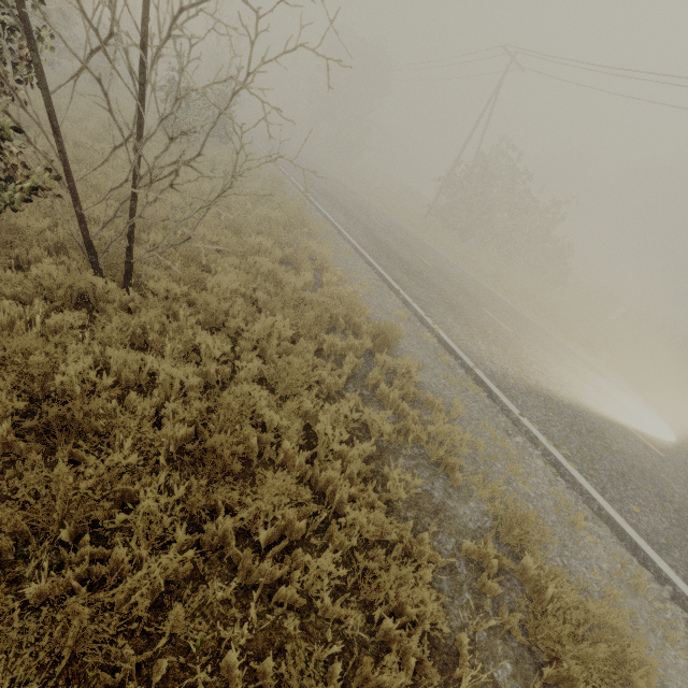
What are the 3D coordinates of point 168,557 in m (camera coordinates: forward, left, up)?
(2.69, 1.38, -1.67)

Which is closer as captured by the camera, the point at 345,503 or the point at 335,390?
the point at 345,503

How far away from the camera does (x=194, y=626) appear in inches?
109

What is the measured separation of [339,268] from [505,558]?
7.93 m

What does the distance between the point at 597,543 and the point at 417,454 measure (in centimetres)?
282

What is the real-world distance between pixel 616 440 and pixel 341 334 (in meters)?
6.52

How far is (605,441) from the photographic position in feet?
24.3

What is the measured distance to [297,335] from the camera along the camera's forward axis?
22.7 feet

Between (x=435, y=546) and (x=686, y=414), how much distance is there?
1349 centimetres

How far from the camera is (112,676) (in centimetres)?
239

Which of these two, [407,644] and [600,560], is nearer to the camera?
[407,644]

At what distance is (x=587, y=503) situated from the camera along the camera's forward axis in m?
5.69

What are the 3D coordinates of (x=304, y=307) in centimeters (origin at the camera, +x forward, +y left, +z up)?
(666, 76, 70)

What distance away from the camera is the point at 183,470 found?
380 centimetres

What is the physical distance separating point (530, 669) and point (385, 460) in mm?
2492

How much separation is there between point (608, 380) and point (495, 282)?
9.30 metres

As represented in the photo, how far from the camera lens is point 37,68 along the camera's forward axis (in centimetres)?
393

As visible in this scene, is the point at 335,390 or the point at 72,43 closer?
the point at 335,390

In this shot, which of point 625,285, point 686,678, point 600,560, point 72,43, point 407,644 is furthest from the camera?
point 625,285

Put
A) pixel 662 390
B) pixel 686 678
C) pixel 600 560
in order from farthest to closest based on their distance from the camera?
1. pixel 662 390
2. pixel 600 560
3. pixel 686 678

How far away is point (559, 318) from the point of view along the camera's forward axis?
17.5 meters

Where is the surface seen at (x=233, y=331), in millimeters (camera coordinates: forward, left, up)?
(6133, 1964, 220)
